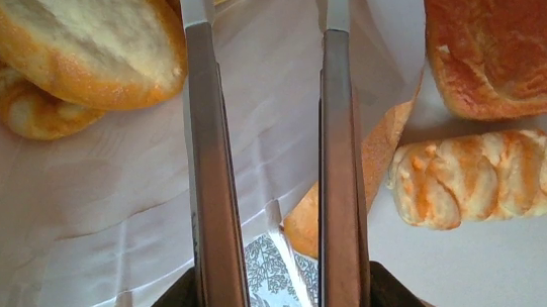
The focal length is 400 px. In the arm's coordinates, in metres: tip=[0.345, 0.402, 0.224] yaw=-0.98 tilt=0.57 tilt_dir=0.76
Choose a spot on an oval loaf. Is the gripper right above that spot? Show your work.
Oval loaf: at (67, 7)
Going straight down, the gripper lands at: (309, 222)
Offset right in the picture ≈ -0.116 m
Offset up in the picture ≈ 0.115 m
Picture right, in the arm's axes = (cos(yaw), sin(yaw)) = (cos(-0.98), sin(-0.98)) = (0.557, -0.830)
Picture up, in the arm's axes = (-sin(yaw), cos(yaw)) = (0.830, 0.557)
Move = offset right × picture right + offset up × picture up = -0.116 × (0.557, -0.830) + 0.115 × (0.830, 0.557) = (0.031, 0.160) m
Target = tip + move = (0.345, 0.402) + (0.031, 0.160) = (0.376, 0.562) m
Length of the move = √(0.031² + 0.160²) = 0.163 m
Lined up (within 0.02 m)? 0.163 ≥ 0.02, so no
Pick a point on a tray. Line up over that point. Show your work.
Tray: at (517, 298)
Going straight down, the gripper lands at: (309, 222)
Offset right in the picture ≈ 0.147 m
Offset up in the picture ≈ -0.060 m
Picture right, in the arm's axes = (cos(yaw), sin(yaw)) = (cos(-0.98), sin(-0.98)) = (0.557, -0.830)
Picture up, in the arm's axes = (-sin(yaw), cos(yaw)) = (0.830, 0.557)
Move = offset right × picture right + offset up × picture up = 0.147 × (0.557, -0.830) + (-0.060) × (0.830, 0.557) = (0.032, -0.155) m
Target = tip + move = (0.345, 0.402) + (0.032, -0.155) = (0.377, 0.247) m
Length of the move = √(0.032² + (-0.155)²) = 0.158 m
Lined up already (within 0.02 m)? 0.158 ≥ 0.02, so no
